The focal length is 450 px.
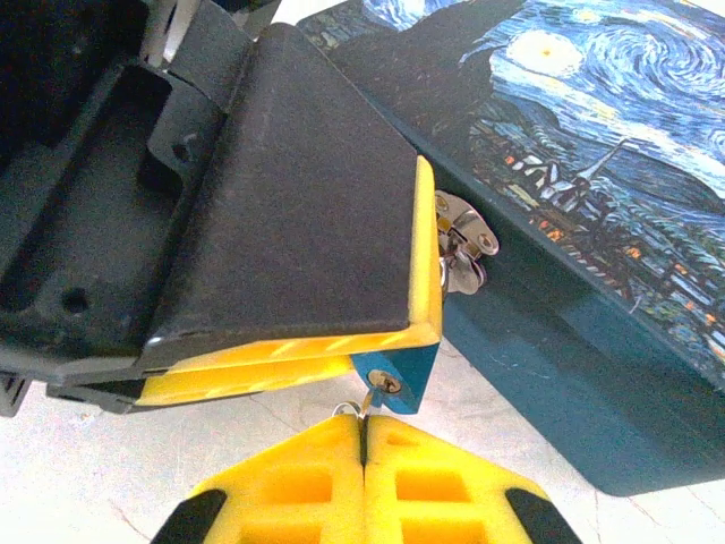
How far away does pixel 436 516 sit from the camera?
0.059 m

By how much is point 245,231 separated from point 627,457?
4.63 inches

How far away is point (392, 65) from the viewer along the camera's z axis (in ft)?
0.425

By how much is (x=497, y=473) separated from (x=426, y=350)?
0.040 meters

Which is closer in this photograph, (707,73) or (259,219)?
(259,219)

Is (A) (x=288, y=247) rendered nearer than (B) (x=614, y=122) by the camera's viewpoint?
Yes

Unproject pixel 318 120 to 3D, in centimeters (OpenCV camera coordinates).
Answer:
(-0.7, -2.6, 7.6)

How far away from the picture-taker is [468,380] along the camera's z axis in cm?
15.8

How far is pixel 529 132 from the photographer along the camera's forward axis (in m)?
0.117

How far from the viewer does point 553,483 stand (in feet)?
0.463

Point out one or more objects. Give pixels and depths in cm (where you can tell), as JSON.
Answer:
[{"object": "key", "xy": [367, 405]}, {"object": "padlock", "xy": [404, 368], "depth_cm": 10.0}]

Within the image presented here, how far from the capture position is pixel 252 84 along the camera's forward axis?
7.1 cm

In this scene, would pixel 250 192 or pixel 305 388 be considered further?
pixel 305 388

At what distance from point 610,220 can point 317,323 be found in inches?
3.03

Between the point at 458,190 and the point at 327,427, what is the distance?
0.064 meters

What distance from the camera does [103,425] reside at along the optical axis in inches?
5.68

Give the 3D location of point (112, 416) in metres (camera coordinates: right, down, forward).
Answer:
(-0.081, 0.047, 0.146)

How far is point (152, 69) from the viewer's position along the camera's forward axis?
6.1cm
